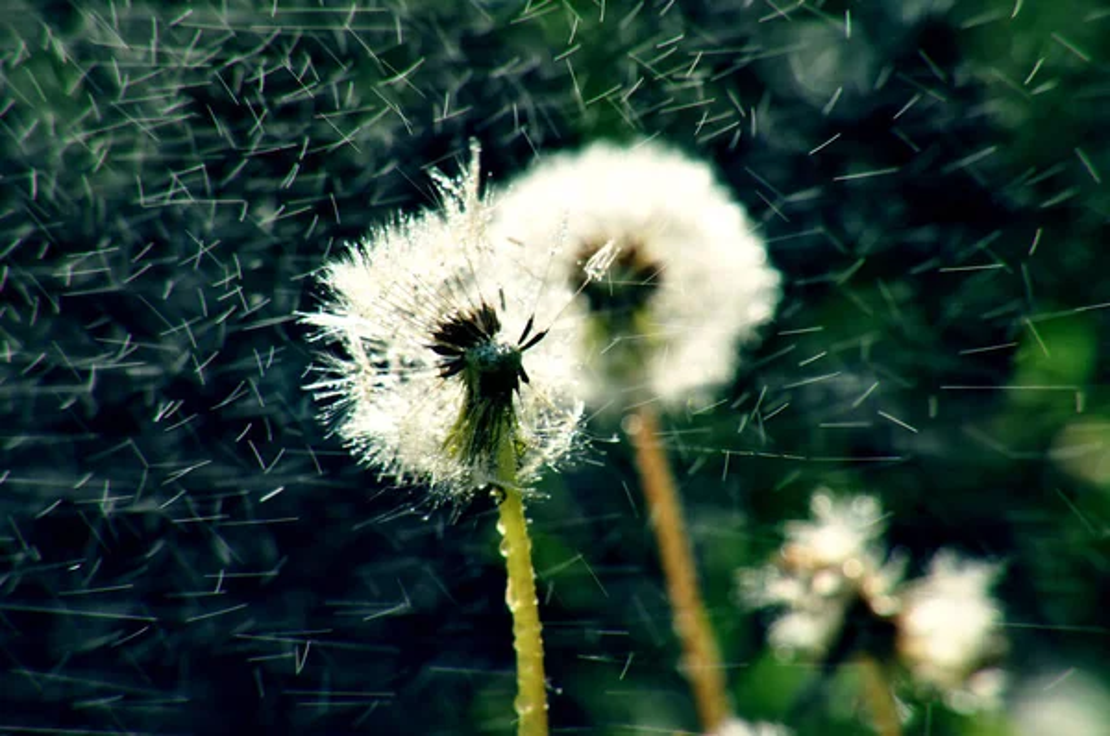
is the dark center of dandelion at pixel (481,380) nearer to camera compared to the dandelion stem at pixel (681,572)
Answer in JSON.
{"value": true}
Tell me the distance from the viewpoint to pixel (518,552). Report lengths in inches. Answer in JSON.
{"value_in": 8.1}
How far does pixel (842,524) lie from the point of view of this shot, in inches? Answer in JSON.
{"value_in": 11.4}
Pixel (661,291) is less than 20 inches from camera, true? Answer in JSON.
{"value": true}
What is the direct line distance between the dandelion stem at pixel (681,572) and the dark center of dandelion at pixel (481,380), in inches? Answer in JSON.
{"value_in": 2.8}
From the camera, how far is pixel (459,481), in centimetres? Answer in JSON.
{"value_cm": 23.6}
